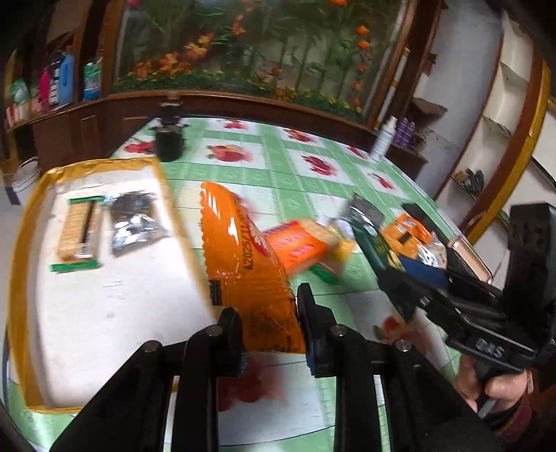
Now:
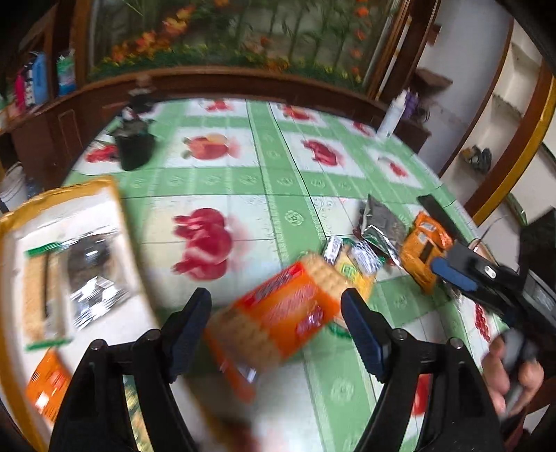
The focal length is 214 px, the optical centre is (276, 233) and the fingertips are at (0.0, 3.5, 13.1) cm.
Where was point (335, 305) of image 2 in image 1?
[323, 246]
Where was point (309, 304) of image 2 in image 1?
[302, 242]
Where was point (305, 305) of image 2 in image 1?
[299, 242]
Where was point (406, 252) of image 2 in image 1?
[385, 235]
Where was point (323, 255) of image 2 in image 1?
[315, 221]
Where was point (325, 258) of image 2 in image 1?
[316, 222]
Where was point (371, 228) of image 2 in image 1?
[355, 211]
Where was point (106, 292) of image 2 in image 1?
[148, 226]
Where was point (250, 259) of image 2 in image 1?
[259, 224]
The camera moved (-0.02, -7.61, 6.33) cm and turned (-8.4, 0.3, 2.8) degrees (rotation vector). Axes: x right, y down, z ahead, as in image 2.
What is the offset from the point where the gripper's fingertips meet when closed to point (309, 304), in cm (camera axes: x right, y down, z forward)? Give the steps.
Match in image 1: (302, 242)
Lens distortion: small
With the camera's turn undone = (302, 242) rotated by (8.4, -0.3, -2.8) degrees = (301, 209)
Shift in y = 209 - 304 = -95 px
Pixels from centre = 209 - 233 = -24 px
Depth = (focal length × move down - pixels from centre × move ahead) / shift = (214 × (-7.61) - (-24) × 6.33) / (-95) = (-1628.54 - (-151.92)) / (-95) = -1476.62 / (-95) = 15.5 cm
Right of the camera ≈ 2.5 cm
Down from the camera ≈ 5.4 cm
Offset = (right, down, depth) - fingertips = (2.5, 5.4, 15.5) - (0.0, 3.5, 13.1) = (2.5, 1.9, 2.4) cm
Is that point where the fingertips would close? no
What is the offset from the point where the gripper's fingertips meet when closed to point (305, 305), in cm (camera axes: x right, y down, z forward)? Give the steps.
Match in image 1: (299, 242)
Lens distortion: small
With the camera's turn undone = (299, 242) rotated by (8.4, -0.3, -2.8) degrees = (298, 209)
Shift in y = 209 - 305 = -96 px
Pixels from centre = 209 - 233 = -24 px
Depth = (focal length × move down - pixels from centre × move ahead) / shift = (214 × (-7.61) - (-24) × 6.33) / (-96) = (-1628.54 - (-151.92)) / (-96) = -1476.62 / (-96) = 15.4 cm
Right of the camera ≈ 2.2 cm
Down from the camera ≈ 5.4 cm
Offset = (right, down, depth) - fingertips = (2.2, 5.4, 15.4) - (0.0, 3.5, 13.1) = (2.2, 1.9, 2.3) cm
Is that point where the fingertips would close? no
